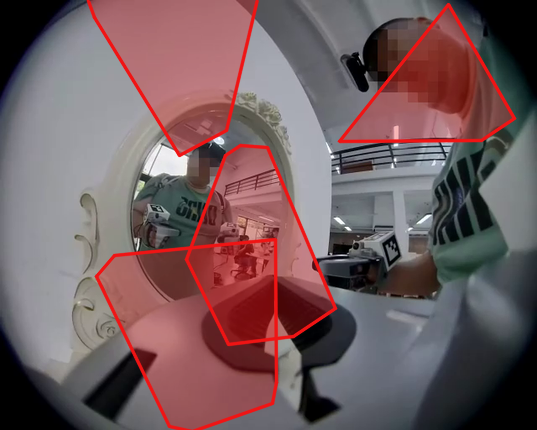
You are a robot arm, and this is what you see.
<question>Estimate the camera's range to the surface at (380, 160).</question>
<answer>Its depth is about 249.9 cm.</answer>
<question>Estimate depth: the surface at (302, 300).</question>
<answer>Its depth is about 7.0 cm.</answer>
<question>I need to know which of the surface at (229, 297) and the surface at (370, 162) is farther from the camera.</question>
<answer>The surface at (370, 162) is further.</answer>
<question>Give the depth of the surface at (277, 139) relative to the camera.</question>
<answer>41.5 cm.</answer>
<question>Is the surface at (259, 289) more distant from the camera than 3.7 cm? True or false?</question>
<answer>true</answer>
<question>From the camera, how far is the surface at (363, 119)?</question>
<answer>Around 320.1 cm.</answer>
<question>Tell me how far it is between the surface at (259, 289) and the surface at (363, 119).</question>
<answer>Looks like 561.8 cm.</answer>
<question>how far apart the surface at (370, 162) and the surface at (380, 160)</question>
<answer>I get 31.2 cm.</answer>
